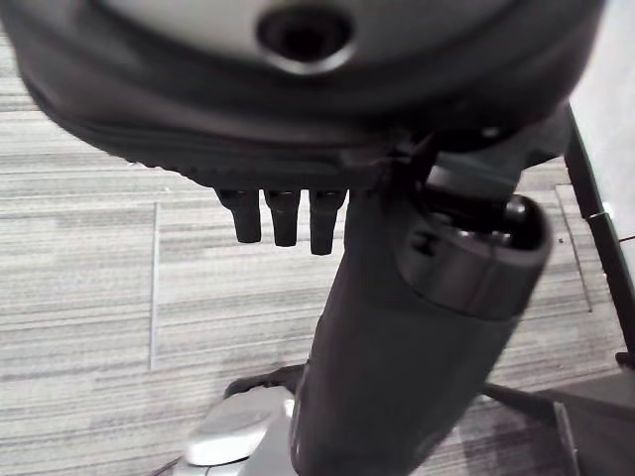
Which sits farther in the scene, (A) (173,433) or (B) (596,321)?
(B) (596,321)

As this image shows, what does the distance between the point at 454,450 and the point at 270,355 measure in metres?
0.410

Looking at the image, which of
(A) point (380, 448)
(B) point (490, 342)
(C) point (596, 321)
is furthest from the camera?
(C) point (596, 321)

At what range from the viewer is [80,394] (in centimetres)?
52.6

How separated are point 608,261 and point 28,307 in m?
1.301

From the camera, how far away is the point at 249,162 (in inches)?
2.39

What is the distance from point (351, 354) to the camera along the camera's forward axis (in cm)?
9.0

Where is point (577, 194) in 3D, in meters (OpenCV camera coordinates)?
(0.706, -0.140, 0.814)

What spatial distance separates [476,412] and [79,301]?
0.814 metres

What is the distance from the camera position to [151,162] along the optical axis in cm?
6.5

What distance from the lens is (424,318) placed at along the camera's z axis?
73 millimetres

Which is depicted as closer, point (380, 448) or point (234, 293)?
point (380, 448)

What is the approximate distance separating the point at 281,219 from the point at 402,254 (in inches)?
2.88

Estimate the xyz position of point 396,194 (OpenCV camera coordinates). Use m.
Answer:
(0.018, -0.012, 0.068)

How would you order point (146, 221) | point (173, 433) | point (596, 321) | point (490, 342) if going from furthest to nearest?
point (596, 321), point (146, 221), point (173, 433), point (490, 342)

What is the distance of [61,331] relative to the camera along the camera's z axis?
551 mm

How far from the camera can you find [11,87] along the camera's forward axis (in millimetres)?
675

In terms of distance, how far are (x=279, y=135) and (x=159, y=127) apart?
0.021 metres

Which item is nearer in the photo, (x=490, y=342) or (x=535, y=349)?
(x=490, y=342)

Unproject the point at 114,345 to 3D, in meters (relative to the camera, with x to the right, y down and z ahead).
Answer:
(-0.380, 0.185, 0.556)

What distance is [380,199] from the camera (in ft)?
0.234

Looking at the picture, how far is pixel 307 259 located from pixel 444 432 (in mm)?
548

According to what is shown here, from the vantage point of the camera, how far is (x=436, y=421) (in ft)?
0.306
